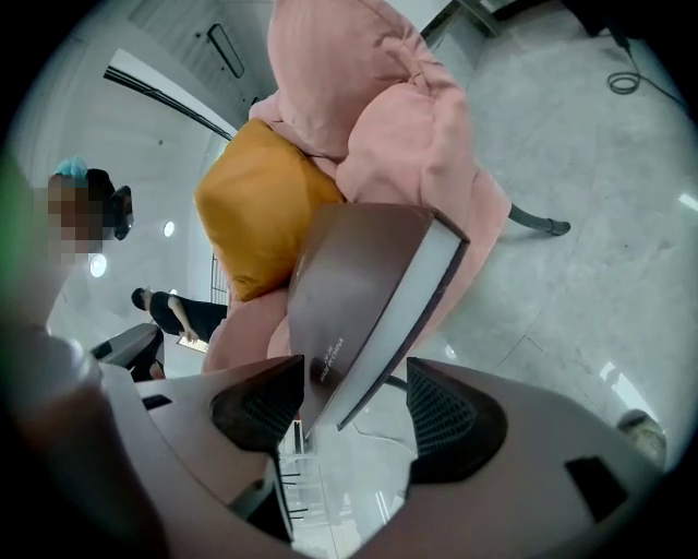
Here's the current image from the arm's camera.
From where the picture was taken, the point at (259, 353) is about 25.2 centimetres away.
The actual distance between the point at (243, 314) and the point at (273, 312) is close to 6.7 centimetres.
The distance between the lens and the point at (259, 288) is 36.8 centimetres.
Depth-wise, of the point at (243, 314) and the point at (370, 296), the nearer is the point at (370, 296).
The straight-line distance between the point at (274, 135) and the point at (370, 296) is 52.5 centimetres.
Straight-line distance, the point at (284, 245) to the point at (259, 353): 22.1 centimetres.
